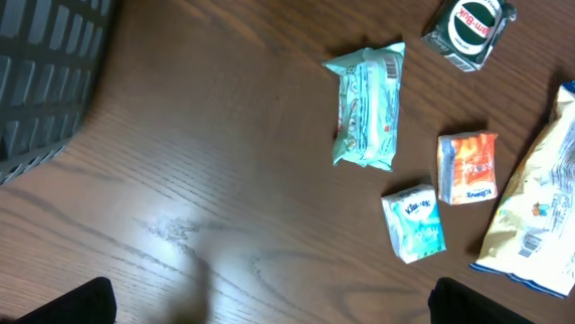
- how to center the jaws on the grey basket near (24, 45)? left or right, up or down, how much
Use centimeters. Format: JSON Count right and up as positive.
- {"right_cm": -12.8, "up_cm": 6.2}
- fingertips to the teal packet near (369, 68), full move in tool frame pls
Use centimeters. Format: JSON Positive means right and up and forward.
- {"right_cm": 9.1, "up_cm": 3.4, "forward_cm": 24.5}
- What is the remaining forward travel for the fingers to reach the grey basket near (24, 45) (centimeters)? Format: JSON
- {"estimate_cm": 11.2}
